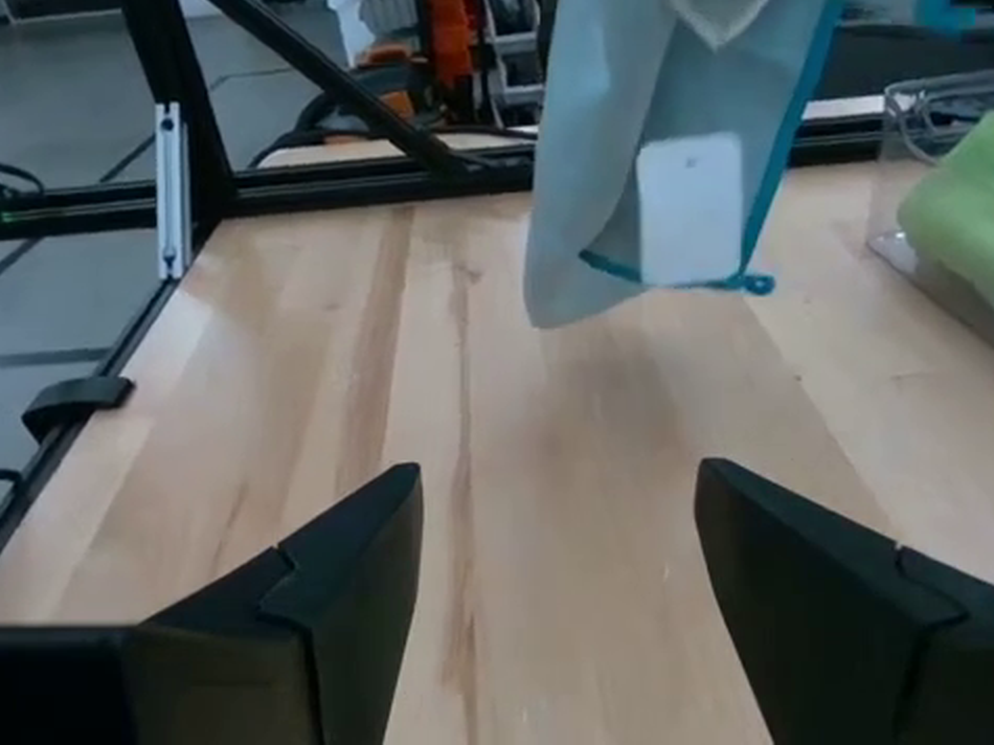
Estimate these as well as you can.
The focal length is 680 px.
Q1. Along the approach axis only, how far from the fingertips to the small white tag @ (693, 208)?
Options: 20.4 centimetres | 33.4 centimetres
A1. 20.4 centimetres

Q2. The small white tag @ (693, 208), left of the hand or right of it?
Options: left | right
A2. right

